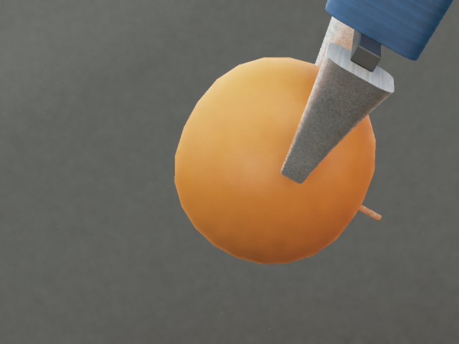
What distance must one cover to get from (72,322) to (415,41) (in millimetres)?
247

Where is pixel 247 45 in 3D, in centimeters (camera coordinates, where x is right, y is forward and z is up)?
(1.8, 110.0, 12.2)

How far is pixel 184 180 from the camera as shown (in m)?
0.435

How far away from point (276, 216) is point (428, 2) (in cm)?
9.4

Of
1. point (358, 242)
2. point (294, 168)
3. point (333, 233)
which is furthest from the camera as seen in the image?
point (358, 242)

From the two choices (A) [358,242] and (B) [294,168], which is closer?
(B) [294,168]

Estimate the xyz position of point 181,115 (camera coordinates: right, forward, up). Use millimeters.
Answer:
(-37, 886, 44)

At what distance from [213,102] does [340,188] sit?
58mm

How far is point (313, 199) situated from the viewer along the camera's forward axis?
0.417m

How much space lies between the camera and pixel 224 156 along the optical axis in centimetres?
41.8

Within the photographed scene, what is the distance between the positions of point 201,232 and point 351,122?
9.1 centimetres

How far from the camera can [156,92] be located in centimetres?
94.8

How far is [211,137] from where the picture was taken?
42.3 centimetres

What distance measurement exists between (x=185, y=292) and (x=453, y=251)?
0.508ft

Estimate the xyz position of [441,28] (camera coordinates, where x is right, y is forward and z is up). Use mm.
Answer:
(214, 1157, 145)

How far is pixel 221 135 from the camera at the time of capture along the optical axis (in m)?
0.420

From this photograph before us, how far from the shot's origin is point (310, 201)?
41.8 cm

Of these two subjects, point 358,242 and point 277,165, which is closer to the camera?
point 277,165

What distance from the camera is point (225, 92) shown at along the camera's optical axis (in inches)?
16.90

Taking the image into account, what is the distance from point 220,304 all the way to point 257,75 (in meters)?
0.181

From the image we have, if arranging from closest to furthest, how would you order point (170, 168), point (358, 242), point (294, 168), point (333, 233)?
point (294, 168) → point (333, 233) → point (358, 242) → point (170, 168)

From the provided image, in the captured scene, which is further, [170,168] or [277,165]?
[170,168]

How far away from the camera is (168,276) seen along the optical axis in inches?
23.98
